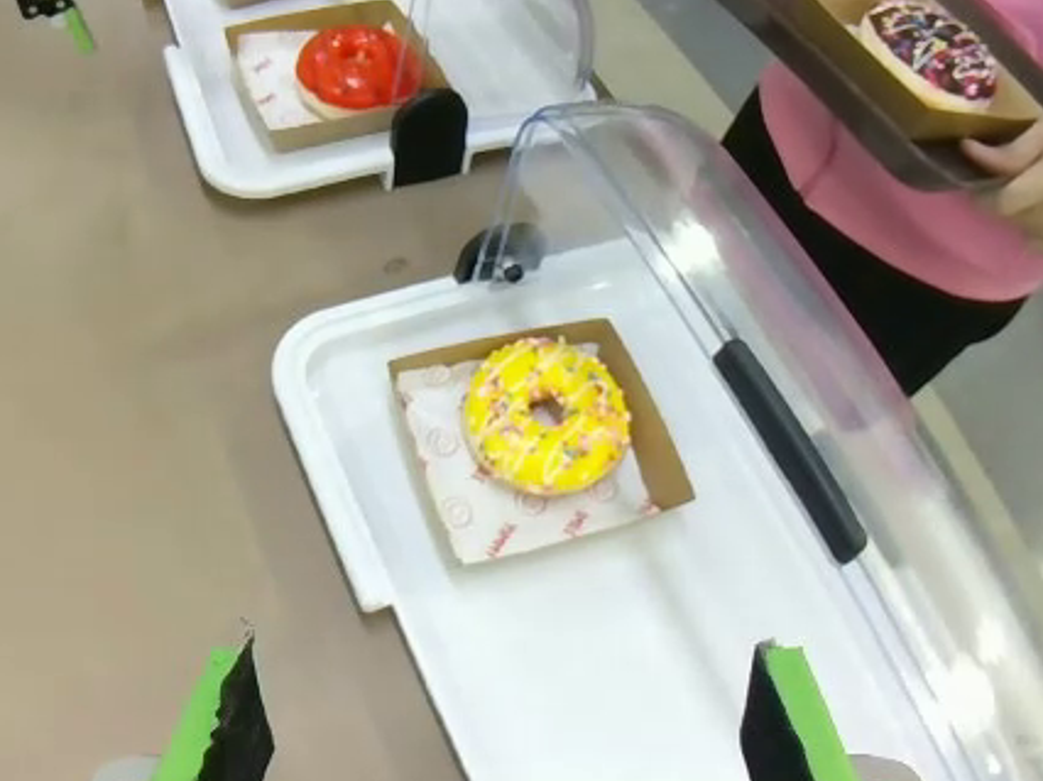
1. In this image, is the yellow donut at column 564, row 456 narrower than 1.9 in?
No
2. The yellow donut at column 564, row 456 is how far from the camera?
48.2 cm
